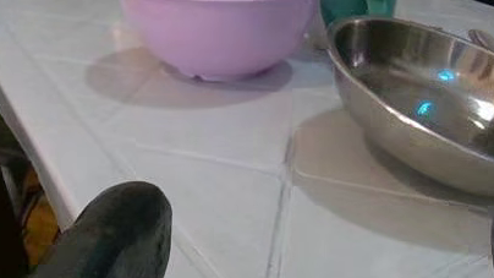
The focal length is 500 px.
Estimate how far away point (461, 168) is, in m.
0.23
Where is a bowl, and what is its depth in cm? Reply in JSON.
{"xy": [217, 20], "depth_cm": 30.0}
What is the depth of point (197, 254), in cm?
20.0
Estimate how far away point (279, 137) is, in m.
0.29
